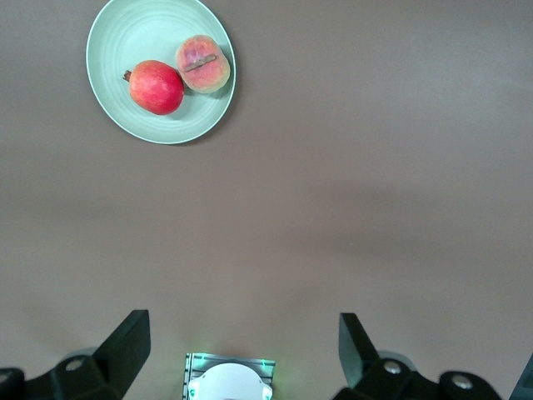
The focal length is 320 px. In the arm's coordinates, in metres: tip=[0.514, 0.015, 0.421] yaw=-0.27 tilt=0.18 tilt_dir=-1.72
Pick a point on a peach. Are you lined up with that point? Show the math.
Peach: pixel (202, 62)
Where the gripper would land: (254, 166)
Error right in the image ≈ -0.068 m
Error up in the image ≈ 0.161 m
Image right, in the arm's axes = (cos(yaw), sin(yaw)) = (cos(-0.27), sin(-0.27)) = (0.964, -0.267)
Image up, in the arm's axes = (-sin(yaw), cos(yaw)) = (0.267, 0.964)
Move = error right · image right + error up · image up = -0.068 · (0.964, -0.267) + 0.161 · (0.267, 0.964) = (-0.023, 0.173) m
Target = tip + move = (0.514, 0.015) + (-0.023, 0.173) = (0.491, 0.188) m
Distance to move = √((-0.023)² + 0.173²) = 0.175 m
Lined up (within 0.02 m)? 0.175 ≥ 0.02, so no
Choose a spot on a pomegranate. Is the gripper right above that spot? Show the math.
Pomegranate: pixel (156, 83)
Where the gripper would land: (254, 166)
Error right in the image ≈ -0.133 m
Error up in the image ≈ 0.133 m
Image right, in the arm's axes = (cos(yaw), sin(yaw)) = (cos(-0.27), sin(-0.27)) = (0.964, -0.267)
Image up, in the arm's axes = (-sin(yaw), cos(yaw)) = (0.267, 0.964)
Move = error right · image right + error up · image up = -0.133 · (0.964, -0.267) + 0.133 · (0.267, 0.964) = (-0.093, 0.164) m
Target = tip + move = (0.514, 0.015) + (-0.093, 0.164) = (0.421, 0.179) m
Distance to move = √((-0.093)² + 0.164²) = 0.189 m
Lined up (within 0.02 m)? 0.189 ≥ 0.02, so no
